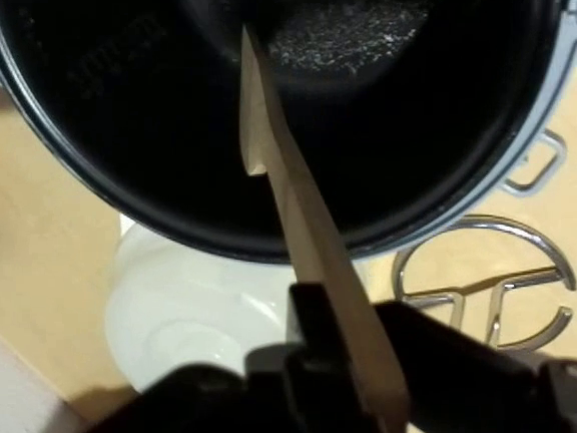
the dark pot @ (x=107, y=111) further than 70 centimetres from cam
no
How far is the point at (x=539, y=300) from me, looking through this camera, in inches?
about 22.9 inches
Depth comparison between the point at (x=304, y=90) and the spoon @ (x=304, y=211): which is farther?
the point at (x=304, y=90)
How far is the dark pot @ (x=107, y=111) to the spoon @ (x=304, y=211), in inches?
about 8.4 inches
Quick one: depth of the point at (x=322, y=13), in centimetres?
about 42.9 centimetres
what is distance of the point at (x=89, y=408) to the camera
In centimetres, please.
about 84.0 centimetres
